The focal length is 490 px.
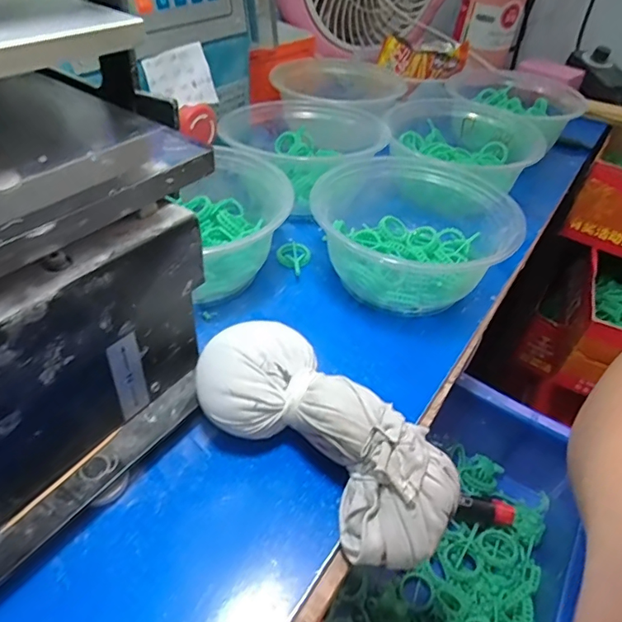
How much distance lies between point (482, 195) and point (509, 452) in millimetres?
197

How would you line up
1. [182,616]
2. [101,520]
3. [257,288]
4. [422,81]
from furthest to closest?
[422,81]
[257,288]
[101,520]
[182,616]

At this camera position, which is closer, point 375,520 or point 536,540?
point 375,520

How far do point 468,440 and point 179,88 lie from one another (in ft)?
1.161

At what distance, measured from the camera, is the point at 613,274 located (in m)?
0.605

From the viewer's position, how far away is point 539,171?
1.612 ft

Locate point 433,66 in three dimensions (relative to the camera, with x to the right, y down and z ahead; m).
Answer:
(0.132, -0.263, 0.528)

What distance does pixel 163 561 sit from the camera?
0.686 feet

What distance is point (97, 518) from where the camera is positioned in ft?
0.727

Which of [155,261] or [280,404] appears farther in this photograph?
[280,404]

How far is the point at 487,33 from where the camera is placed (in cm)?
62.5

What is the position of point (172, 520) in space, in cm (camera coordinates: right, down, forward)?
(-6.2, 9.4, 22.2)

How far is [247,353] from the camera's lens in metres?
0.242

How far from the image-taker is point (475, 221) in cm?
35.6

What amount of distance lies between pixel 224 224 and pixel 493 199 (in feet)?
0.616

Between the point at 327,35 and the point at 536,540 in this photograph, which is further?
the point at 327,35

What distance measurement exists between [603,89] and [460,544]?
61.3 centimetres

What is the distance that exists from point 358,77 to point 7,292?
1.544ft

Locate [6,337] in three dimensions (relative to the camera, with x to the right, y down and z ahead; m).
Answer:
(-0.098, 0.009, 0.158)

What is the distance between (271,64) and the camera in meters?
0.493

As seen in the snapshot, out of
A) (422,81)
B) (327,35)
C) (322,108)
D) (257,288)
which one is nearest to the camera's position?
(257,288)

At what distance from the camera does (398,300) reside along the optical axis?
0.324m

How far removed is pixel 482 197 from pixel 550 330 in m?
0.340
